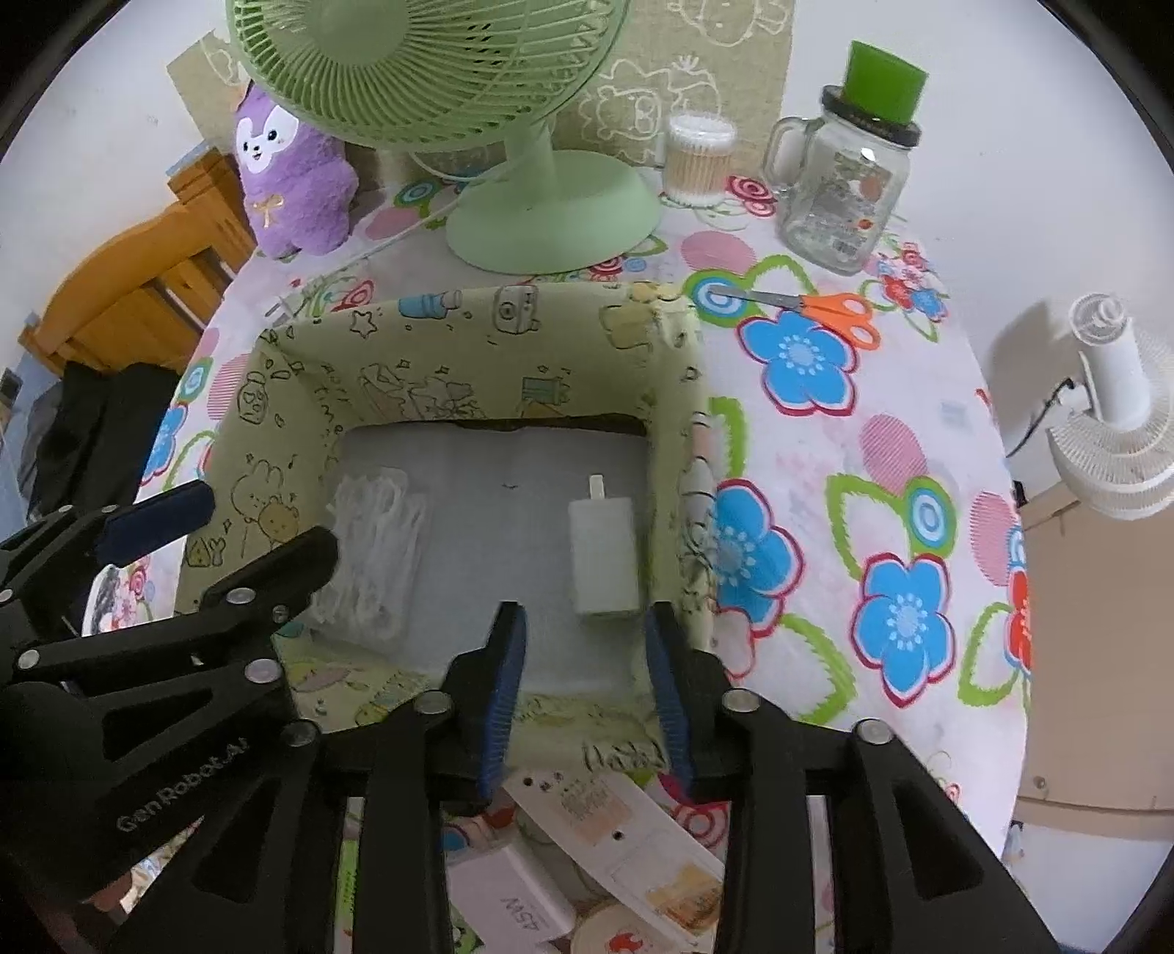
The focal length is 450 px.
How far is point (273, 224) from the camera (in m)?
0.283
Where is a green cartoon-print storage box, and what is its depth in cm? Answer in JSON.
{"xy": [456, 330], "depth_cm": 16.6}
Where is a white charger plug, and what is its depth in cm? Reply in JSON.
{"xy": [602, 557], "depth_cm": 17.3}
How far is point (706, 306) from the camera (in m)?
0.269
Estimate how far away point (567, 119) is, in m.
0.302
